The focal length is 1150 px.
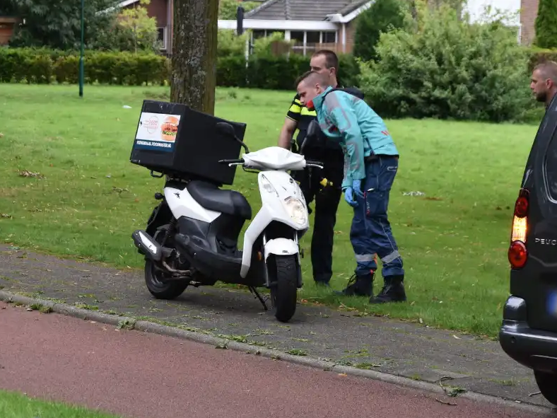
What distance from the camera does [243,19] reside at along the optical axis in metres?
67.0

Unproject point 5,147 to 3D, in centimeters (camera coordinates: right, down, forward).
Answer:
(-541, -122, 2269)

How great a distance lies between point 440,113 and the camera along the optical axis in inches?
1513

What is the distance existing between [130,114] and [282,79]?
22.5 metres

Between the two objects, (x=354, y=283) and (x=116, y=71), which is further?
(x=116, y=71)

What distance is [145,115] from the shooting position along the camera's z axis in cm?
910

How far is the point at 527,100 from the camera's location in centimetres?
3807

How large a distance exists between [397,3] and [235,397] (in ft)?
144

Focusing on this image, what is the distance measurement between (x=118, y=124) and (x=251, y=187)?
1002 centimetres

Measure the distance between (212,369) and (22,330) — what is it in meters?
1.57

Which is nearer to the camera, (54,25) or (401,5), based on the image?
(401,5)

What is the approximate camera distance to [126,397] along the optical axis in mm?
6106

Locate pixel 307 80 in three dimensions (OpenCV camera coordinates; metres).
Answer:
(0.23, -1.03, 9.15)

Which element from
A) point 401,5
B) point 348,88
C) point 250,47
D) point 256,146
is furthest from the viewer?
point 250,47

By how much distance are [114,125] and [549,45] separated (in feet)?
105

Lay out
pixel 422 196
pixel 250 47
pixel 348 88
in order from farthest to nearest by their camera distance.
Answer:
pixel 250 47 → pixel 422 196 → pixel 348 88

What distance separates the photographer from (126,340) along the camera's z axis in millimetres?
7645

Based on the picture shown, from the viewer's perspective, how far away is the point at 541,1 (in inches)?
2137

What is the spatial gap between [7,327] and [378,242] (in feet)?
9.77

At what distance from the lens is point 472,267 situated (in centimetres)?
1242

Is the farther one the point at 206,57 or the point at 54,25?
the point at 54,25

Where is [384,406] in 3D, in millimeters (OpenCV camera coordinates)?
(582, 1079, 6272)

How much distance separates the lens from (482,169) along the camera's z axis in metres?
23.1
